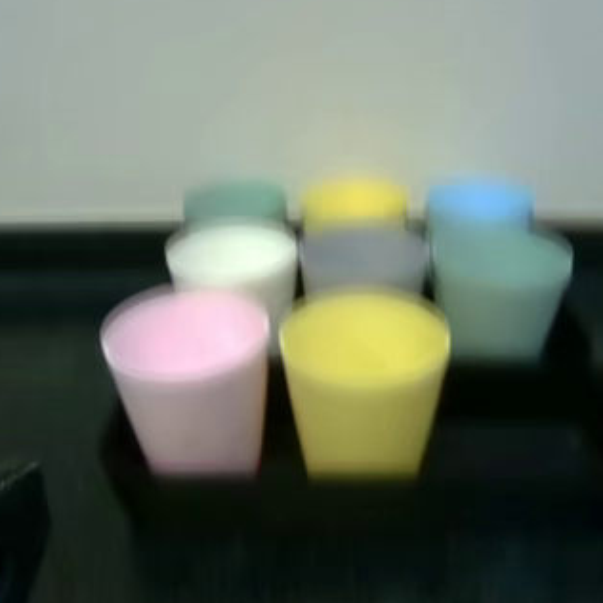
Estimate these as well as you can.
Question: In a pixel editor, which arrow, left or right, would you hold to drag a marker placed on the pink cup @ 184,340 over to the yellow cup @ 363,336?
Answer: Right.

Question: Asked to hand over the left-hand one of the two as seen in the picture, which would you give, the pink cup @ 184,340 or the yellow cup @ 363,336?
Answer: The pink cup.

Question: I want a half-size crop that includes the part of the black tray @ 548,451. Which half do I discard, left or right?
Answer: Left.

